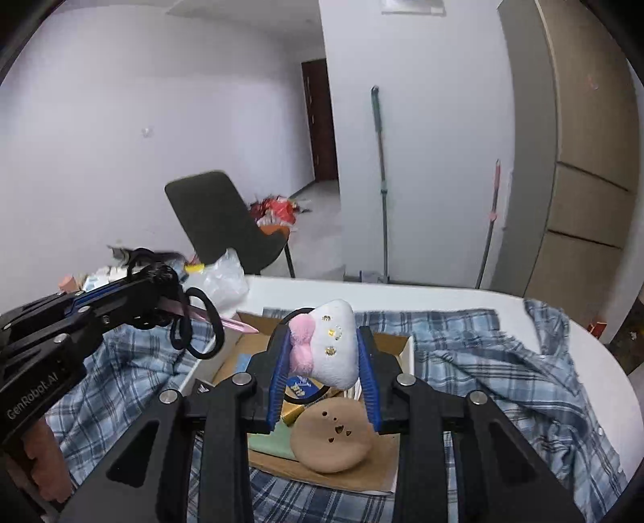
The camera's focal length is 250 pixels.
<question>Distance, the box at pixel (407, 352) to the blue plaid shirt at pixel (503, 362), in cm?</question>
<answer>12.7 cm</answer>
<question>What is the depth value of the tan round plush at pixel (332, 437), in cm?</question>
<answer>17.9 cm</answer>
<question>From this vantage point, how far off is the blue plaid shirt at pixel (503, 362), in cm?</question>
<answer>21.9 cm</answer>
<question>Find the depth of the pink bow at pixel (302, 357). Use cm.</question>
<answer>10.4 cm</answer>
<question>Is the white table at pixel (403, 292) or the box at pixel (407, 352) the nearer one?</question>
<answer>The box</answer>
